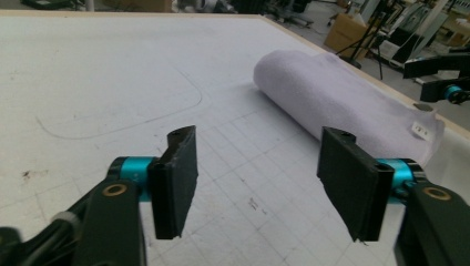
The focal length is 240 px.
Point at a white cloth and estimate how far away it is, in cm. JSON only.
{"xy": [327, 96], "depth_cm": 23.7}
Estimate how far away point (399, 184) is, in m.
0.070
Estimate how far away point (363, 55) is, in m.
2.742
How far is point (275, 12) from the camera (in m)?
3.163
